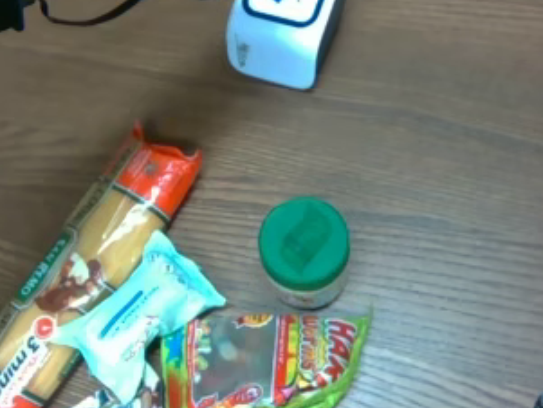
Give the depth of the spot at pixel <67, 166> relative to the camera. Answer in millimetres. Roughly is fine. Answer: 560
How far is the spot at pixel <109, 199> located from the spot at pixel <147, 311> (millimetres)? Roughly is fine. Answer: 112
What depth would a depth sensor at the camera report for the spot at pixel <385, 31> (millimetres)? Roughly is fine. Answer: 586
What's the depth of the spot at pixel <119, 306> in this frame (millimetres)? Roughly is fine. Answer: 451
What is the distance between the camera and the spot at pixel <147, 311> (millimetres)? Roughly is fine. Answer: 446
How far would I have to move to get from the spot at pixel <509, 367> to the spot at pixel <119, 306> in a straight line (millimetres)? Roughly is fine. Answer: 303
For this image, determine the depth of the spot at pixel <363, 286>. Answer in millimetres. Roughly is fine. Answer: 489
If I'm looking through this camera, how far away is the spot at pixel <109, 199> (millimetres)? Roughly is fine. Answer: 501
